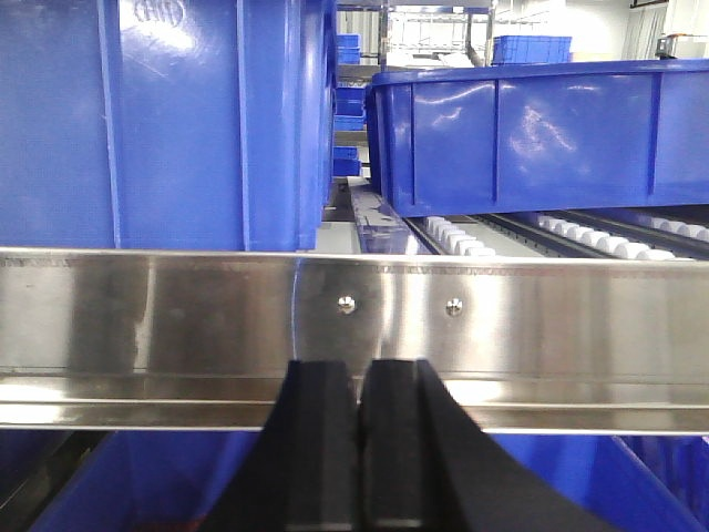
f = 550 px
Question: Compare the depth of pixel [551, 203] and the shiny stainless-steel shelf rail at pixel [355, 305]; which is closer to the camera?
A. the shiny stainless-steel shelf rail at pixel [355, 305] B. pixel [551, 203]
Answer: A

Question: What distance separates pixel [145, 45] from the camera?
A. 0.27 metres B. 0.13 metres
Answer: A

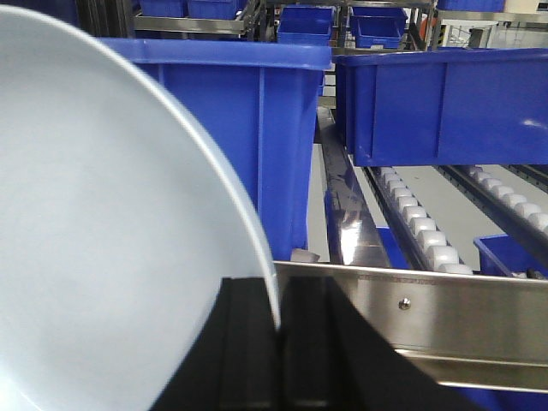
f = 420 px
Question: Compare the depth of the plate at pixel [104, 223] and pixel [294, 201]; which is closer to the camera?
A. the plate at pixel [104, 223] B. pixel [294, 201]
Answer: A

Question: What distance separates pixel [87, 149] from the camera?
A. 0.08 metres B. 0.13 metres
Answer: B

